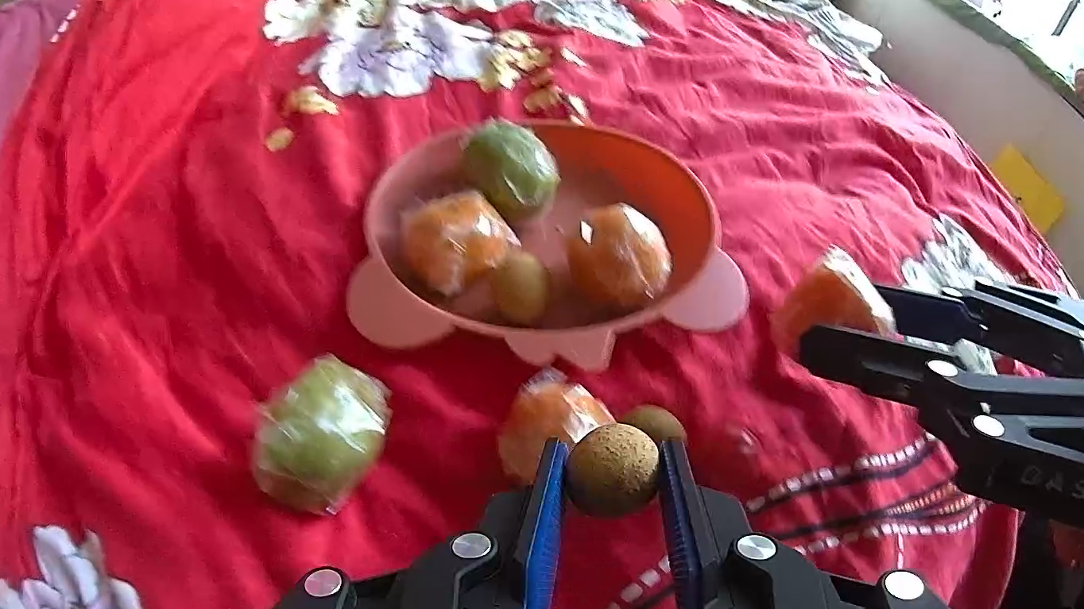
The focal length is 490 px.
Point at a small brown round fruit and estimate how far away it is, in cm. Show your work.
Position in the image: (613, 471)
Opposite edges: (612, 424), (612, 518)
Apparent size = 518 - 424 = 94 px
True size ≈ 2.2 cm
Distance = focal length × true size / apparent size = 490 × 2.2 / 94 = 11.5 cm
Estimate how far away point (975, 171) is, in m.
0.398
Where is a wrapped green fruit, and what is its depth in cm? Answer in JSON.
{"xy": [322, 439], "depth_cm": 12.0}
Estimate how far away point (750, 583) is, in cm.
7.2
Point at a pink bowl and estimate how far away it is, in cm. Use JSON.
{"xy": [695, 205], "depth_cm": 22.6}
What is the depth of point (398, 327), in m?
0.164
